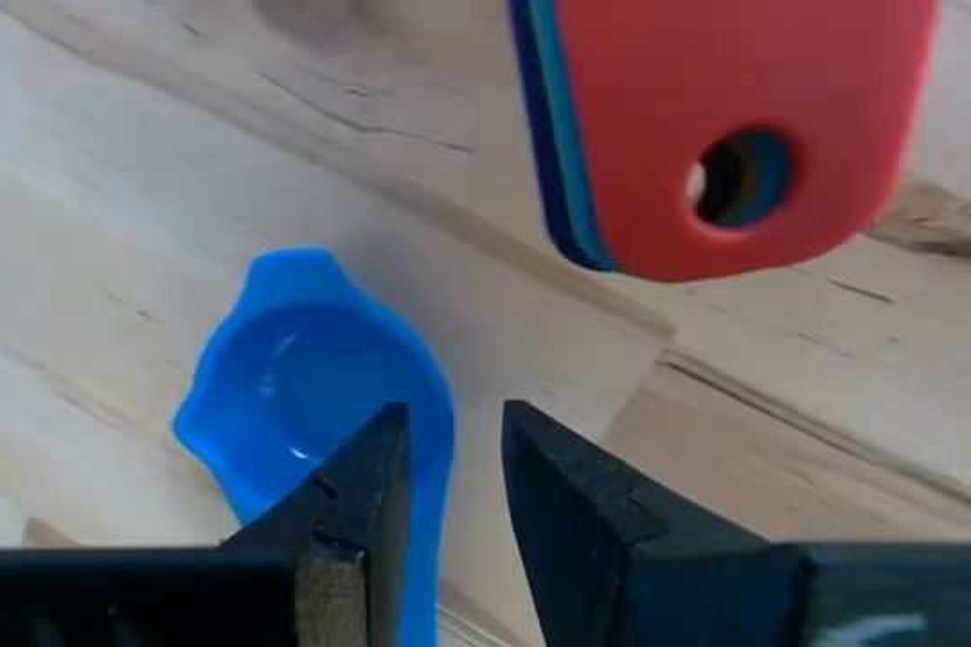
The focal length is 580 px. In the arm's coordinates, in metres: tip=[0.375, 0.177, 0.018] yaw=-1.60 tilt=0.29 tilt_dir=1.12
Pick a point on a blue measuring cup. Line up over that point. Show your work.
Blue measuring cup: at (297, 405)
Spot straight below the gripper: (480, 382)
Offset right in the picture ≈ -0.039 m
Offset up in the picture ≈ -0.005 m
Picture right, in the arm's axes = (cos(yaw), sin(yaw)) = (cos(-1.60), sin(-1.60)) = (-0.029, -1.000)
Picture up, in the arm's axes = (-sin(yaw), cos(yaw)) = (1.000, -0.029)
Move = offset right × picture right + offset up × picture up = -0.039 × (-0.029, -1.000) + (-0.005) × (1.000, -0.029) = (-0.004, 0.039) m
New position = tip + move = (0.375, 0.177) + (-0.004, 0.039) = (0.371, 0.216) m
Distance to move = √((-0.004)² + 0.039²) = 0.039 m
Lined up already (within 0.02 m)? 0.039 ≥ 0.02, so no
